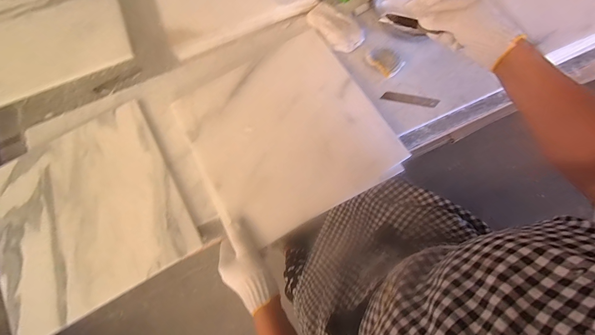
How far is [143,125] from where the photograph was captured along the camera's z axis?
0.506 metres

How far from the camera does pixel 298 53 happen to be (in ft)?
1.725

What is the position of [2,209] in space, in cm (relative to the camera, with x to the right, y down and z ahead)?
(-48.1, 6.9, 46.3)

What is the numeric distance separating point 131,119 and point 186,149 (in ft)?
0.413

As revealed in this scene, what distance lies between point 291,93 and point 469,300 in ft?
1.289

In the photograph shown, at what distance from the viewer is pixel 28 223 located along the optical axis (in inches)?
18.09

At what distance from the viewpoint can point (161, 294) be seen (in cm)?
113.5

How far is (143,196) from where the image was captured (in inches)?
18.50

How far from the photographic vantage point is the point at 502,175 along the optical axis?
1169 mm

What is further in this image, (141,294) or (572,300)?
(141,294)

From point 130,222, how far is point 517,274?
0.500 meters

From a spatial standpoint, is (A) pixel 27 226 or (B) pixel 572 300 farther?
(A) pixel 27 226

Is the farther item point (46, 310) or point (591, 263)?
point (46, 310)

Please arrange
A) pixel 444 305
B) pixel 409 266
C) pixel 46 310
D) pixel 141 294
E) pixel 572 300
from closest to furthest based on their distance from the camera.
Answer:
1. pixel 572 300
2. pixel 444 305
3. pixel 409 266
4. pixel 46 310
5. pixel 141 294

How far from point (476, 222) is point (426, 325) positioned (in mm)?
319

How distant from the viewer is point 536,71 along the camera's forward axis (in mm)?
352

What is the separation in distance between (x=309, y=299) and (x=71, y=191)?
486mm

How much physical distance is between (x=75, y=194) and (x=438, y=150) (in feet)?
4.145

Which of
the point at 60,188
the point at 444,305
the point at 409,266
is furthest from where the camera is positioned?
the point at 60,188

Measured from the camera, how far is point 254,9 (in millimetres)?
552

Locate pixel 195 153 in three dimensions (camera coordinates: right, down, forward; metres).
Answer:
(-0.172, -0.024, 0.481)

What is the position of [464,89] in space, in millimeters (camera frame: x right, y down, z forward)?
(303, -141, 514)

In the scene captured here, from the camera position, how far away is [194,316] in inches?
44.79
